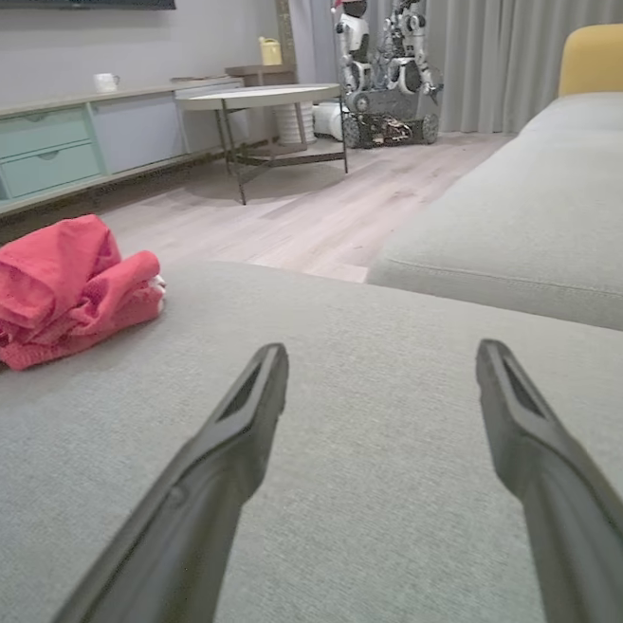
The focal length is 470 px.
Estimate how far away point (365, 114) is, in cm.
331.3
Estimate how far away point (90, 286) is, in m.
0.422
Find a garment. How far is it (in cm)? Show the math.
Pixel: (48, 296)
Opposite edges: (22, 237), (72, 355)
Apparent size = √((72 − 22)² + (355 − 237)²) = 128 px
True size ≈ 11.5 cm
Depth = focal length × true size / apparent size = 470 × 11.5 / 128 = 42.2 cm
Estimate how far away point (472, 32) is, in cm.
341.7
